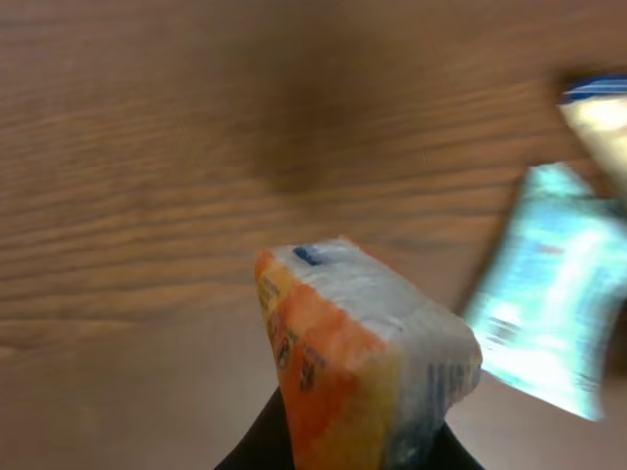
The distance from the camera to the spot at (382, 212) comes out to twenty-six centimetres.
The distance from the camera to the spot at (378, 31) comes out to twenty-seven centimetres.
The distance from the camera to the spot at (410, 257) comes out to twenty-six centimetres.
The distance from the camera to the spot at (619, 24) comes out to twenty-six centimetres.
The distance from the camera to the spot at (566, 26) comes out to twenty-seven centimetres.
The distance from the camera to the spot at (605, 243) comes out to twenty-two centimetres.
Measured in 3D, the distance from the spot at (605, 243) to the spot at (378, 31) is nineteen centimetres.
